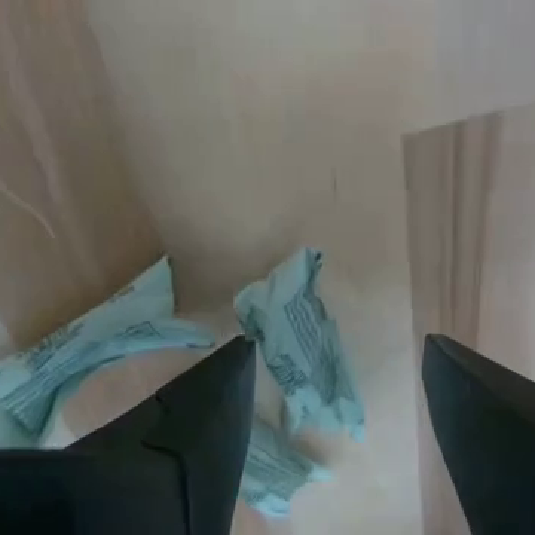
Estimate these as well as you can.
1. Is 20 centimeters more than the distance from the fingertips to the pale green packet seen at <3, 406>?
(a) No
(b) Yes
(b) Yes
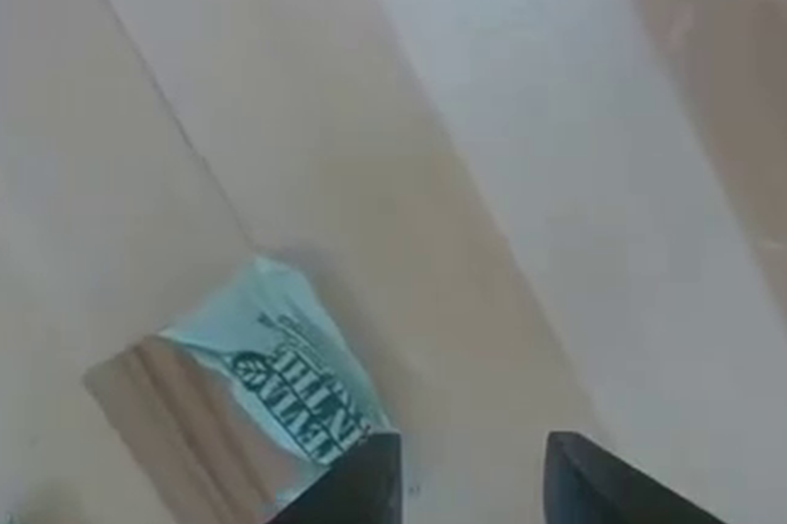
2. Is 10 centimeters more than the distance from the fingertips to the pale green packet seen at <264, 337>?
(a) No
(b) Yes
(b) Yes
